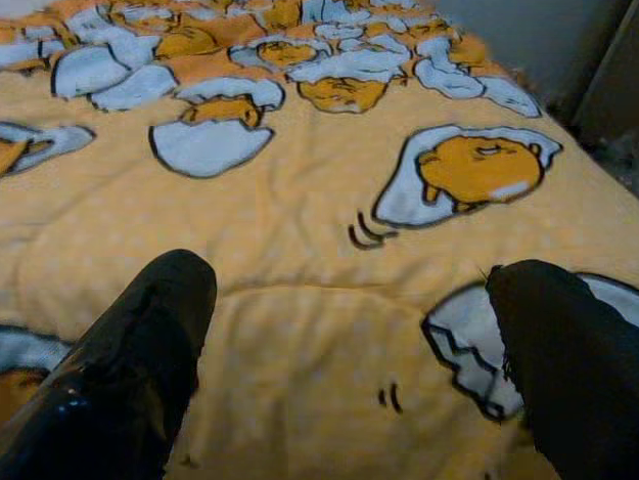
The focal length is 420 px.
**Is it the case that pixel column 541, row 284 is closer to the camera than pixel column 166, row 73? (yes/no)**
yes

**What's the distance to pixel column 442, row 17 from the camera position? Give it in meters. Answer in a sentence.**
Seen from the camera, pixel column 442, row 17 lies at a depth of 0.936 metres.

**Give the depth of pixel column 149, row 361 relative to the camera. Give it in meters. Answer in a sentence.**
The estimated depth of pixel column 149, row 361 from the camera is 0.066 metres.

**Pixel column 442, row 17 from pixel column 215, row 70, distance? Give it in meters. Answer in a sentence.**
The direct distance between pixel column 442, row 17 and pixel column 215, row 70 works out to 0.597 metres.

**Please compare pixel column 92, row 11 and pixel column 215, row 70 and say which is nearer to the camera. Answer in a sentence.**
Comparing how far pixel column 92, row 11 and pixel column 215, row 70 are from the camera, the nearer is pixel column 215, row 70.

